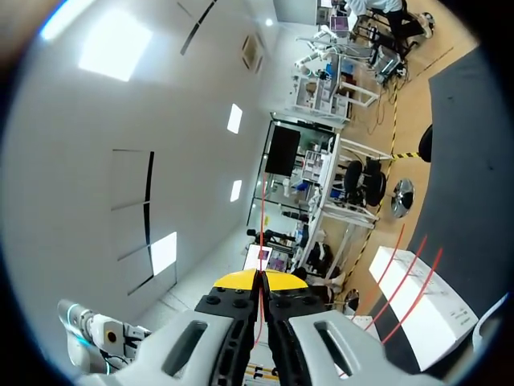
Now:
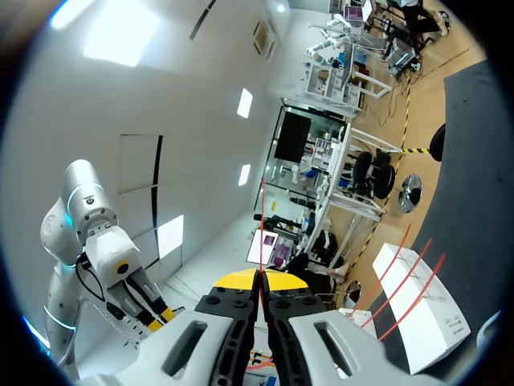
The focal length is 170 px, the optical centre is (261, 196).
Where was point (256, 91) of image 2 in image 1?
[246, 106]
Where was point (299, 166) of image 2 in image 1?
[290, 179]
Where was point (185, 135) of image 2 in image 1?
[176, 151]
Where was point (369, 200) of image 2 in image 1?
[361, 209]
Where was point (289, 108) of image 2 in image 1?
[278, 123]
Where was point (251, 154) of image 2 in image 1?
[242, 170]
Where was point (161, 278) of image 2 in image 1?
[156, 295]
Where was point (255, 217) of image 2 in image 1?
[249, 232]
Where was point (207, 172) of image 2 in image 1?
[199, 188]
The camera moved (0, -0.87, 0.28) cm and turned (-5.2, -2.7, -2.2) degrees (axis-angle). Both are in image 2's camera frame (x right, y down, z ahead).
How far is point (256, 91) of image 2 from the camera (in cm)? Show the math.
Match in image 1: (246, 106)
Lens distortion: too large to triangulate
Estimated depth ≈ 354.8 cm
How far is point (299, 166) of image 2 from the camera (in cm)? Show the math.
Match in image 1: (290, 179)
Lens distortion: small
With the camera's turn undone = (290, 179) rotated by (5.2, 2.7, 2.2) degrees = (300, 164)
Parallax in y = 164 - 166 = -2 px, too small to triangulate
Estimated depth ≈ 303.7 cm
